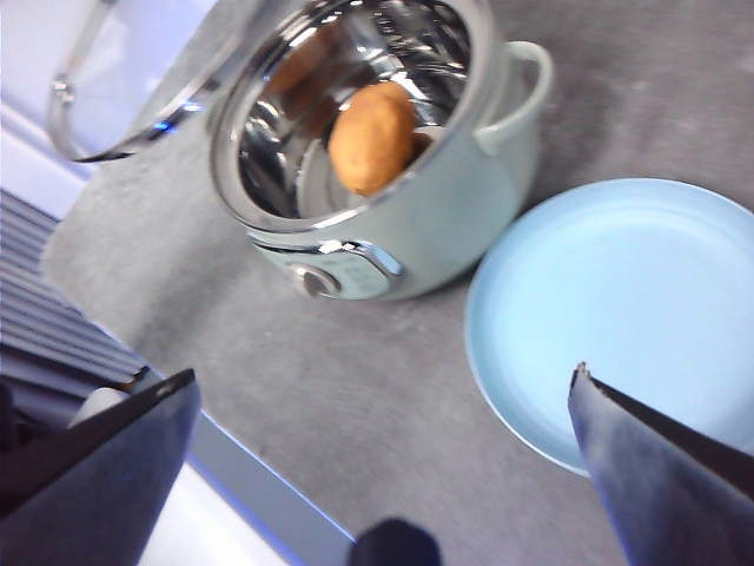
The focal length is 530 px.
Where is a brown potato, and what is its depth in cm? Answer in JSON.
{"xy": [371, 135], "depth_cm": 40.2}
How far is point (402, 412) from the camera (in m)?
0.41
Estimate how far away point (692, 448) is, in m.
0.09
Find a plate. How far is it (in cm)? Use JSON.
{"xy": [624, 311], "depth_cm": 35.6}
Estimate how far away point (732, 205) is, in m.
0.34
